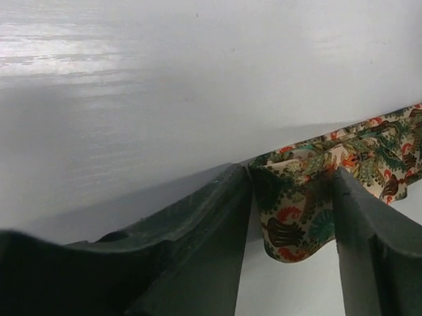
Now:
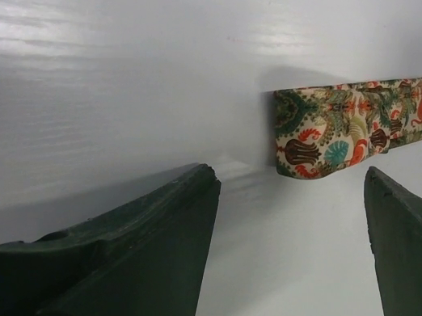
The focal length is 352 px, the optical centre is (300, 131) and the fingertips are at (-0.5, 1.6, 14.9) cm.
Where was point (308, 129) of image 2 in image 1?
[286, 207]
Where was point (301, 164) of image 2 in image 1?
[284, 246]
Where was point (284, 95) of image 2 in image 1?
[256, 171]
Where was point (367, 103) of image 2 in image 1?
[352, 157]
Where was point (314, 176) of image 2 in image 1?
[300, 258]
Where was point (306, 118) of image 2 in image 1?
[282, 195]
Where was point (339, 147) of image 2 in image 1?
[324, 218]
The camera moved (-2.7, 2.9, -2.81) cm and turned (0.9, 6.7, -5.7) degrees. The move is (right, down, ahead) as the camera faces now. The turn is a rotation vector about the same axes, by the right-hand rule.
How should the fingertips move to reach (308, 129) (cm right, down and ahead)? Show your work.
Match in image 1: (286, 207)
Lens distortion: small
Without the rotation = (286, 207) rotated by (-0.9, -6.7, 5.7) degrees = (236, 210)
Parallax in y = 210 - 129 = 81 px
Pixels from centre = 210 - 131 = 79 px
Depth = (focal length * move down - pixels from centre * move ahead) / parallax = (352 * 2.9 - 79 * (-2.81)) / 81 = (1020.8 - (-221.99)) / 81 = 1242.79 / 81 = 15.3 cm
Right of the camera = (x - centre x) * depth / focal length = (308 - 300) * 15.3 / 352 = 0.3 cm
Down from the camera = (y - centre y) * depth / focal length = (129 - 131) * 15.3 / 352 = -0.1 cm
From the fingertips = (right, down, depth) - fingertips = (0.3, -0.1, 15.3) - (-0.5, 1.6, 14.9) = (0.8, -1.7, 0.4) cm
Between the fingers? no
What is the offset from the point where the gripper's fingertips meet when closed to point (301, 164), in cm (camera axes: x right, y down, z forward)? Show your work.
Match in image 1: (284, 246)
Lens distortion: small
Without the rotation = (284, 246) rotated by (-0.9, -6.7, 5.7) degrees = (230, 250)
Parallax in y = 250 - 164 = 86 px
Pixels from centre = 250 - 131 = 119 px
Depth = (focal length * move down - pixels from centre * move ahead) / parallax = (352 * 2.9 - 119 * (-2.81)) / 86 = (1020.8 - (-334.39)) / 86 = 1355.19 / 86 = 15.8 cm
Right of the camera = (x - centre x) * depth / focal length = (301 - 300) * 15.8 / 352 = 0.0 cm
Down from the camera = (y - centre y) * depth / focal length = (164 - 131) * 15.8 / 352 = 1.5 cm
From the fingertips = (right, down, depth) - fingertips = (0.0, 1.5, 15.8) - (-0.5, 1.6, 14.9) = (0.5, -0.1, 0.9) cm
Between the fingers? maybe
